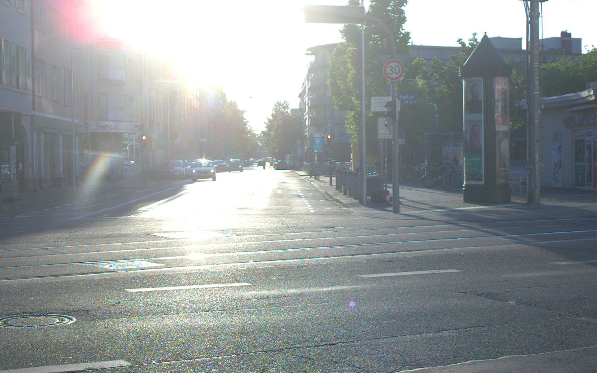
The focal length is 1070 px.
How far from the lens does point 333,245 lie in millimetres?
17653

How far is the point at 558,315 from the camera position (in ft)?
33.6

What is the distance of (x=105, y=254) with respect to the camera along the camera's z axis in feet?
54.0

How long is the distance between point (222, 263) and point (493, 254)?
401cm

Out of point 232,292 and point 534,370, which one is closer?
point 534,370

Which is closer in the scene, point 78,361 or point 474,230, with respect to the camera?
point 78,361

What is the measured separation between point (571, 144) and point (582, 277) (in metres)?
35.1

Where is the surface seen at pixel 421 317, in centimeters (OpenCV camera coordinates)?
(117, 126, 998)

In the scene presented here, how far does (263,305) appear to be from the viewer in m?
10.7

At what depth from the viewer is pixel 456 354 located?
27.1ft

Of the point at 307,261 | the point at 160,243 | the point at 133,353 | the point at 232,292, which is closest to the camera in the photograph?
the point at 133,353

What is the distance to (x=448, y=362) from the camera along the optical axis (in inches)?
315

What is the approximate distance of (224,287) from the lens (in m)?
12.1

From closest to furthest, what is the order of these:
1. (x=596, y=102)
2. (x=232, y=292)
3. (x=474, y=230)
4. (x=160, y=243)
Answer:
(x=232, y=292) < (x=160, y=243) < (x=474, y=230) < (x=596, y=102)

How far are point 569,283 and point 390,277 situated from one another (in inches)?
84.3

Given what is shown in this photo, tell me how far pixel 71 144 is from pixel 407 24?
91.1 ft

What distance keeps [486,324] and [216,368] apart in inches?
119

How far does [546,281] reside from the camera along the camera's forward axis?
41.9ft

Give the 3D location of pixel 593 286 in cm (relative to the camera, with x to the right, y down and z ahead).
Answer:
(341, 119, 1226)

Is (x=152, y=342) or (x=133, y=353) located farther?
(x=152, y=342)

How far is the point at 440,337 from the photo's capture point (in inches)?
356

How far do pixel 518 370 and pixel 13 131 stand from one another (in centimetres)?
3504

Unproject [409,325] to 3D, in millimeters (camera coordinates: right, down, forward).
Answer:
(1015, 1279, 9593)
